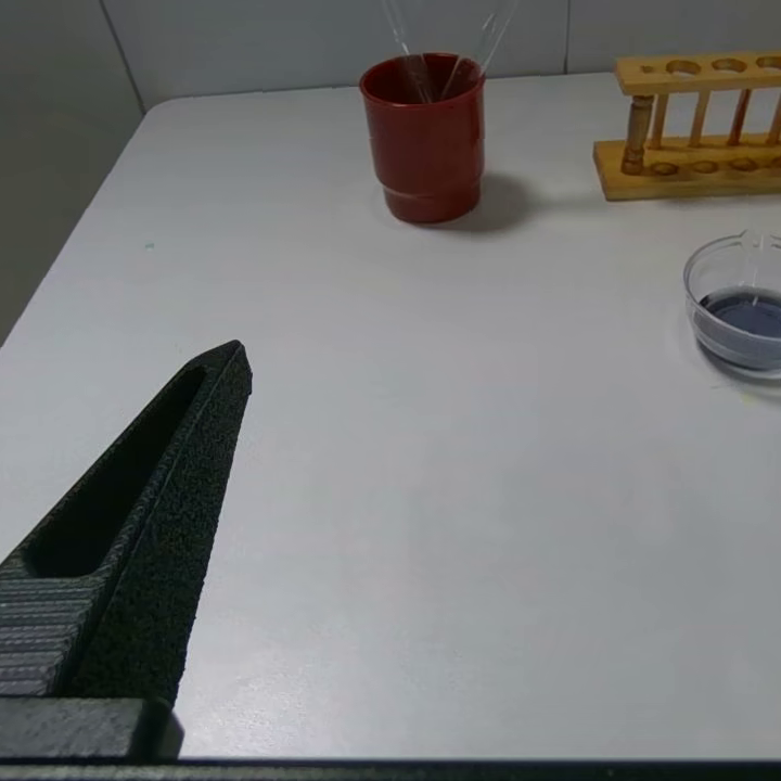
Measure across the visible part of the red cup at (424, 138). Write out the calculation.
Physical size: about 7.4 cm
Endpoints: (371, 146), (483, 131)
Size in the image = sqrt((483 - 371)^2 + (146 - 131)^2) = 113 px
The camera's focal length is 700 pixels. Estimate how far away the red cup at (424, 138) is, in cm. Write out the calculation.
Distance from the camera = focal length * physical size / size in the image = 700 * 7.4 / 113 = 45.8 cm
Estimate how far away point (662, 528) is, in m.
0.32
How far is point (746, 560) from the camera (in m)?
0.31
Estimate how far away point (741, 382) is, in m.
0.38
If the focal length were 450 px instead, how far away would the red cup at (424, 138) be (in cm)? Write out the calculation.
Distance from the camera = focal length * physical size / size in the image = 450 * 7.4 / 113 = 29.5 cm
